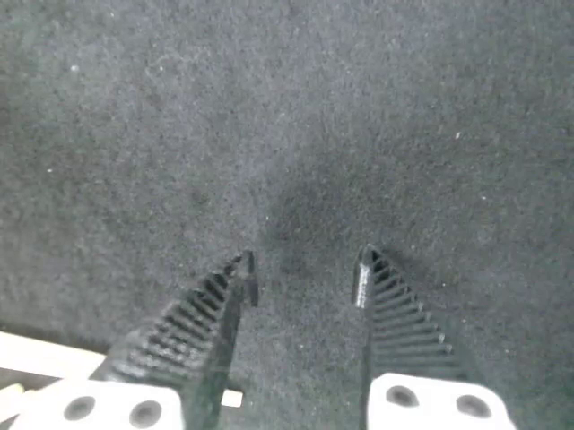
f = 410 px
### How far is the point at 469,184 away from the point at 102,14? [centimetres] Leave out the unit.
12.4

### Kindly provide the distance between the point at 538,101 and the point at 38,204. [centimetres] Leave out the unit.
16.2

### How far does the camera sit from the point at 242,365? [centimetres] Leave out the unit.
14.4

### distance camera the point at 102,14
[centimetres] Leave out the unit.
12.6

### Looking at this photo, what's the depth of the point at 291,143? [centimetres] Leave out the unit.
12.8

